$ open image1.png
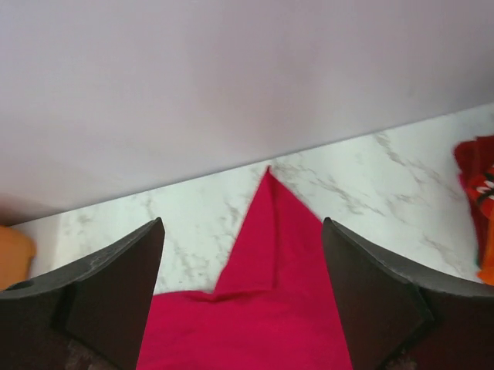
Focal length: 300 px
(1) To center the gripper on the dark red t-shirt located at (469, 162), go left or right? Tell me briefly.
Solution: Should be right.
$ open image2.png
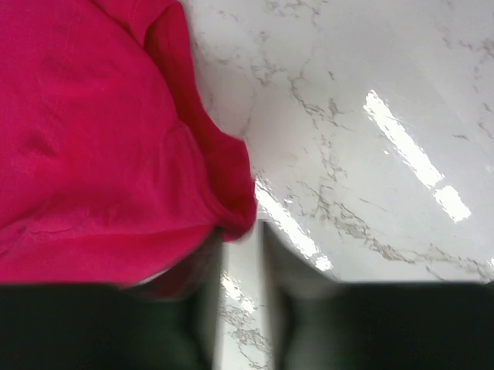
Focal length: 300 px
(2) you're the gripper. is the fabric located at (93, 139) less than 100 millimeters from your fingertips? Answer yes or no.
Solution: no
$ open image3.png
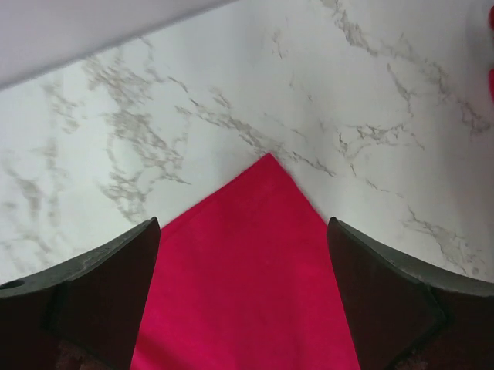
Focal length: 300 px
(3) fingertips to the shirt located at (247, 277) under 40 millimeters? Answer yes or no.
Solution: no
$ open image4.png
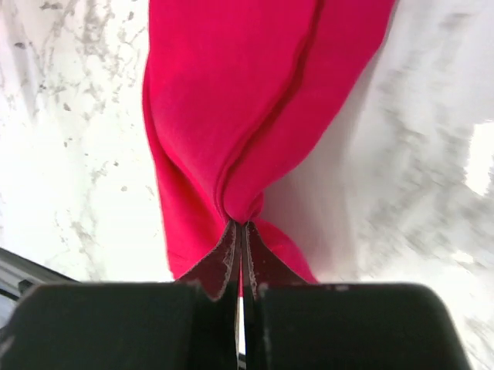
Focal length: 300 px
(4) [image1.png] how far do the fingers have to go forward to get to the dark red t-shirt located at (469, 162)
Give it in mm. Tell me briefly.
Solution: Looks like 178 millimeters.
